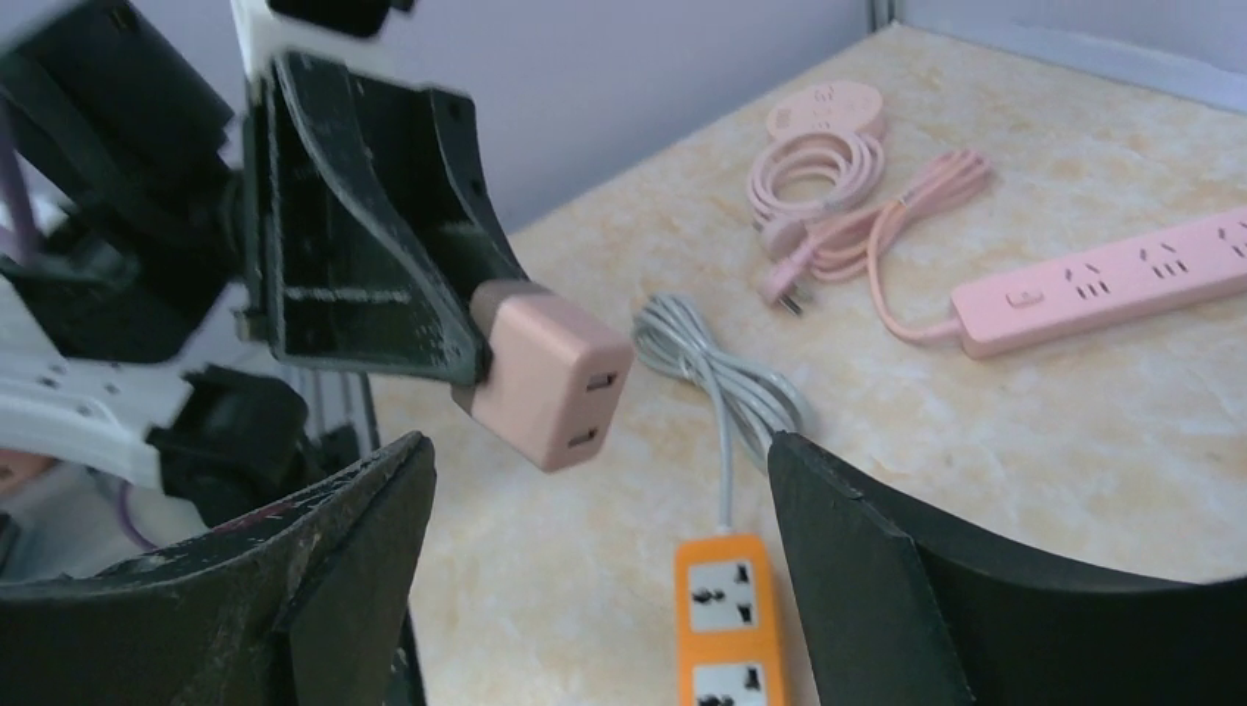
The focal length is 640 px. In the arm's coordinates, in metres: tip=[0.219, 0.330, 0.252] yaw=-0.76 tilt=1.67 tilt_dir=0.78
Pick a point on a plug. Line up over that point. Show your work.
Plug: at (543, 400)
Spot straight below the gripper: below the image
Offset right in the image ≈ -0.019 m
Offset up in the image ≈ 0.021 m
Image right, in the arm's axes = (cos(yaw), sin(yaw)) = (cos(-0.76), sin(-0.76)) = (0.725, -0.689)
Image up, in the arm's axes = (-sin(yaw), cos(yaw)) = (0.689, 0.725)
Move = offset right × image right + offset up × image up = -0.019 × (0.725, -0.689) + 0.021 × (0.689, 0.725) = (0.001, 0.028) m
Goal = tip + move = (0.219, 0.330) + (0.001, 0.028) = (0.220, 0.358) m
Length of the move = √(0.001² + 0.028²) = 0.028 m
Lined up before moving (within 0.02 m)? 0.028 ≥ 0.02, so no
